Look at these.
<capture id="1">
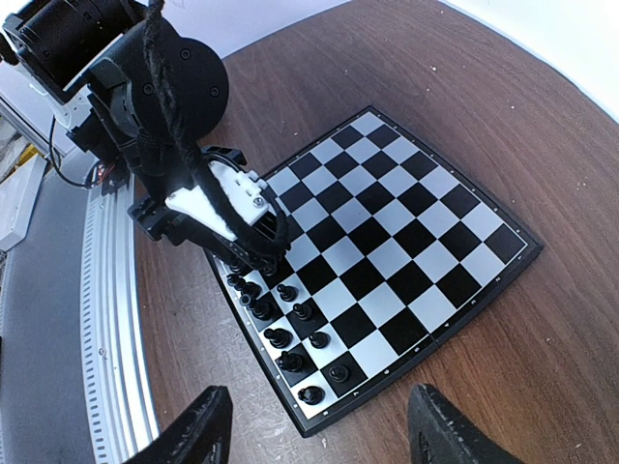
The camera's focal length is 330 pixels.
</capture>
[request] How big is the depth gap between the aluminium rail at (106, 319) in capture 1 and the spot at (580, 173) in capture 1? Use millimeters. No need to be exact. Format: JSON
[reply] {"result_mm": 93}
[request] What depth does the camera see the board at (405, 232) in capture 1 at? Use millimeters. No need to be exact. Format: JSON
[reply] {"result_mm": 311}
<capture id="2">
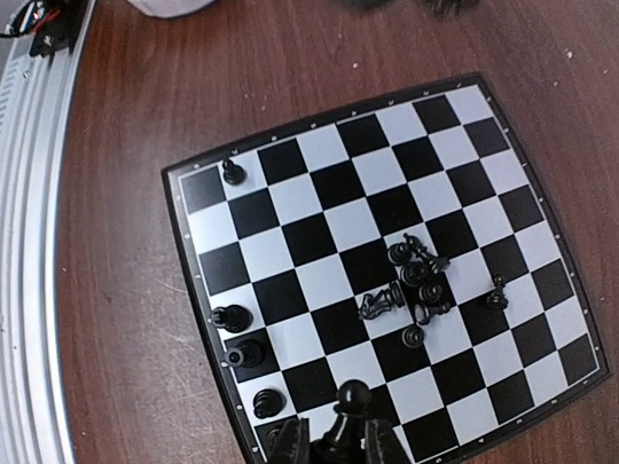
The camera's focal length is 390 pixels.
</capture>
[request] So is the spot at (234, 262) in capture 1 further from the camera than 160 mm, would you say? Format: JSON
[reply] {"result": true}
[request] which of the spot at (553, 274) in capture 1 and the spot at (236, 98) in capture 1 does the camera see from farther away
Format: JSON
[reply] {"result": "spot at (236, 98) in capture 1"}
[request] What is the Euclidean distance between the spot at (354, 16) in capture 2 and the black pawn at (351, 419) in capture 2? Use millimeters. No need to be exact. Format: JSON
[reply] {"result_mm": 359}
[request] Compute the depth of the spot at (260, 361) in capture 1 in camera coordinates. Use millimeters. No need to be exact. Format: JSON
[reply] {"result_mm": 291}
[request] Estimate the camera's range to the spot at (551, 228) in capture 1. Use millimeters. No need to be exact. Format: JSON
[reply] {"result_mm": 279}
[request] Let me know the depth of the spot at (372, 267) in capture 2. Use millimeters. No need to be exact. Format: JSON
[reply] {"result_mm": 262}
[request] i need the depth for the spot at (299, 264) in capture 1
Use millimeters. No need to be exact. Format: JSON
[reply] {"result_mm": 328}
